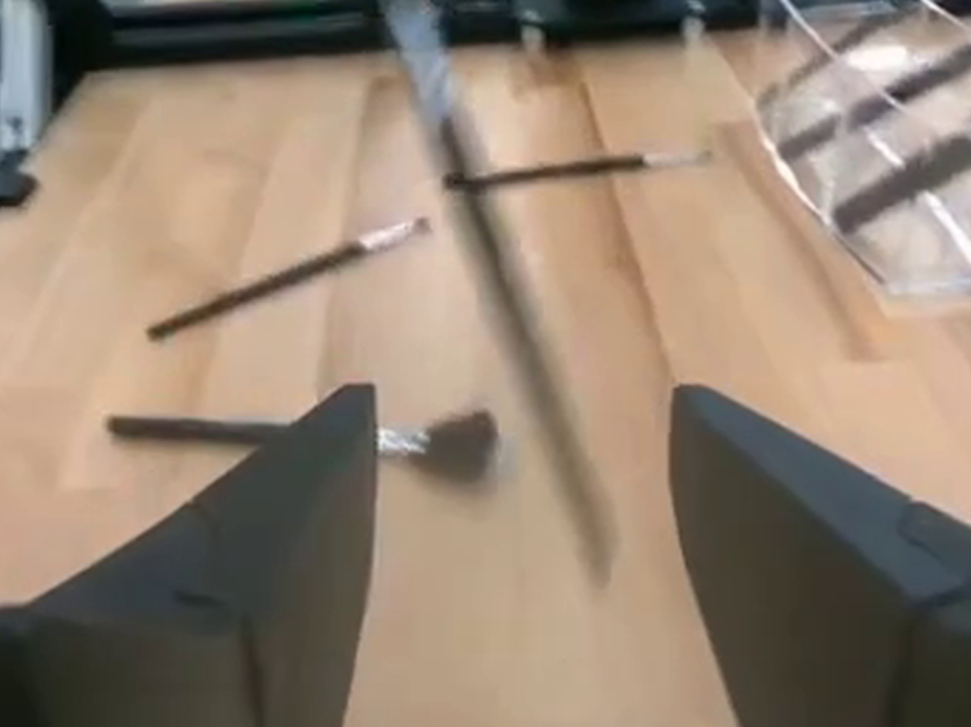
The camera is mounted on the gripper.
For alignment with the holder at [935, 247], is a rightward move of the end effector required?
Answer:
Yes.
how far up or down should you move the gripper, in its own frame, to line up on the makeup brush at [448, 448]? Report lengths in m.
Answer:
Down: 0.120 meters.
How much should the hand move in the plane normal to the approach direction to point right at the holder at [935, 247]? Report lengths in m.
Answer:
Right: 0.207 meters, then down: 0.078 meters.
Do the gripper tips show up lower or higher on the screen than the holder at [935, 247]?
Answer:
Lower.
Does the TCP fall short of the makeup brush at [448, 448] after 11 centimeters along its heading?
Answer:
Yes.
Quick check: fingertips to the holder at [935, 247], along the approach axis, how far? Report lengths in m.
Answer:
0.287 meters.
